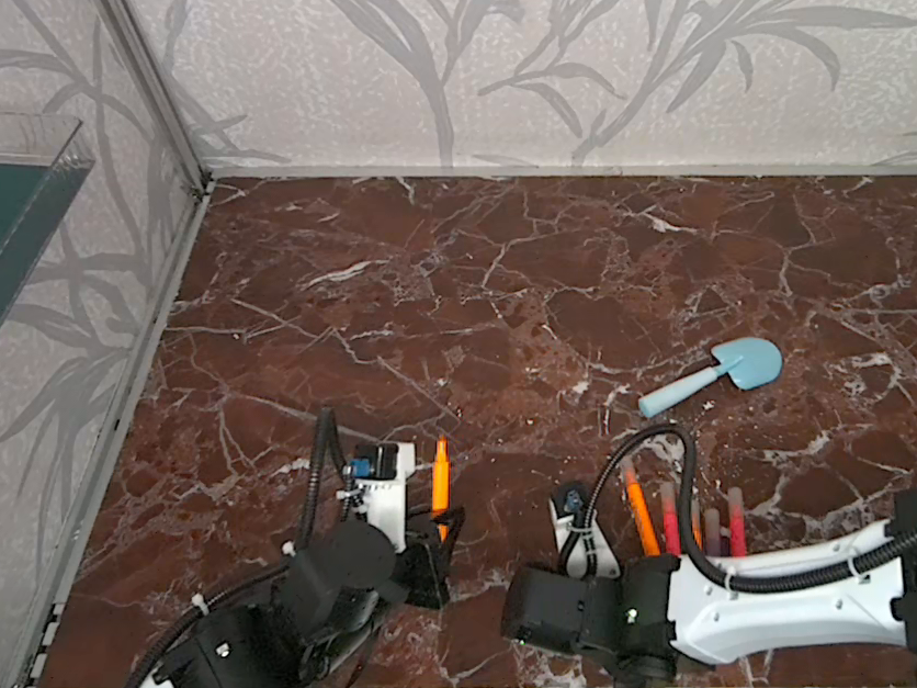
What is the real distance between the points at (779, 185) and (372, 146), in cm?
62.8
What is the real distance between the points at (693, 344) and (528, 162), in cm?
40.5
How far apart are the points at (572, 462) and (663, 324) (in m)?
0.230
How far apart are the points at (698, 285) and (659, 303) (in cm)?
6.2
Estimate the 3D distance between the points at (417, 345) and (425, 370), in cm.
4.0
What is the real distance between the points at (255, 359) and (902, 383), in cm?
82.0
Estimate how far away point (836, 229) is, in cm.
117.3
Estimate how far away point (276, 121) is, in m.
1.207
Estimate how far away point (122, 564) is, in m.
0.868
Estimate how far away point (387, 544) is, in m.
0.611
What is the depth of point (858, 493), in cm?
92.1
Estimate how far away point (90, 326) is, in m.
1.014
